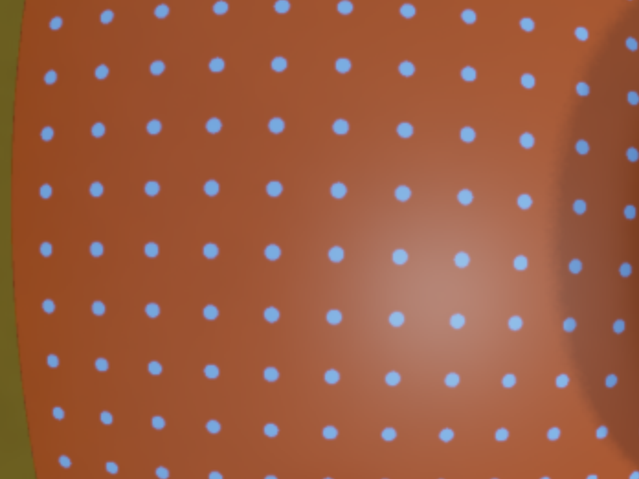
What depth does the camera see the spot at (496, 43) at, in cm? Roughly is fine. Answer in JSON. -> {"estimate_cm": 19}
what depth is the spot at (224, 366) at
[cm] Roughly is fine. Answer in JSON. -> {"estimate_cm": 20}
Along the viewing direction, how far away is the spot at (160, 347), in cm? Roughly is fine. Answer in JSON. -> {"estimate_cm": 20}
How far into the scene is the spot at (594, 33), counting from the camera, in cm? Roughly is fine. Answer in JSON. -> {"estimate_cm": 19}
